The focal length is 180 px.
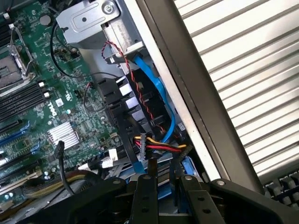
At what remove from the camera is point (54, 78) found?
342mm

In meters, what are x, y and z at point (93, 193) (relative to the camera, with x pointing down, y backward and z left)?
(0.039, -0.091, 0.027)

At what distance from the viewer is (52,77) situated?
1.122ft

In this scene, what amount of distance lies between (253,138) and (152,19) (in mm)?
314

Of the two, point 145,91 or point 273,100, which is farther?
point 273,100

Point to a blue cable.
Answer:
(156,84)

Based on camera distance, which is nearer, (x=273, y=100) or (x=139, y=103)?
(x=139, y=103)

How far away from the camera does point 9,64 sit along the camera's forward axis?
33.9 cm

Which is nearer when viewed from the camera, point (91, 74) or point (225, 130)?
point (225, 130)

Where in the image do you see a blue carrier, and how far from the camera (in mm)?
[188, 164], 197 mm

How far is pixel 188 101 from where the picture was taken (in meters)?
0.187

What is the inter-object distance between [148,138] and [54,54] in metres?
0.279

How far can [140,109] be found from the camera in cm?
26.0

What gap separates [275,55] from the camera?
14.23 inches

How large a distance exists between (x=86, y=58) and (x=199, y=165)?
28.3cm

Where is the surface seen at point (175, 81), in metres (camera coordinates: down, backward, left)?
(-0.034, -0.186, -0.027)

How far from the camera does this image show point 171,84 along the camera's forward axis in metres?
0.187

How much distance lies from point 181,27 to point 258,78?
0.847 ft

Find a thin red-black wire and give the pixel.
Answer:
[137, 89]

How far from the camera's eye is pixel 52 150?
34.5cm
